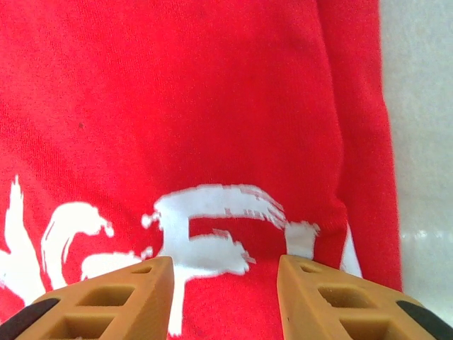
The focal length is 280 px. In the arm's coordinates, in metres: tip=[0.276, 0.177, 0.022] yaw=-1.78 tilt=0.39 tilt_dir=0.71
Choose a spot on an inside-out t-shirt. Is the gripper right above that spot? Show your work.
Inside-out t-shirt: pixel (212, 99)
Where the gripper would land: (227, 267)
Offset right in the image: about -0.005 m
Offset up in the image: about 0.056 m
Image right, in the arm's axes = (cos(yaw), sin(yaw)) = (cos(-1.78), sin(-1.78)) = (-0.208, -0.978)
Image up, in the arm's axes = (-sin(yaw), cos(yaw)) = (0.978, -0.208)
Move = offset right * image right + offset up * image up = -0.005 * (-0.208, -0.978) + 0.056 * (0.978, -0.208) = (0.056, -0.007) m
New position = tip + move = (0.276, 0.177) + (0.056, -0.007) = (0.332, 0.170) m
Distance to move = sqrt(0.056^2 + (-0.007)^2) = 0.056 m
Lined up (within 0.02 m)? 0.056 >= 0.02, so no
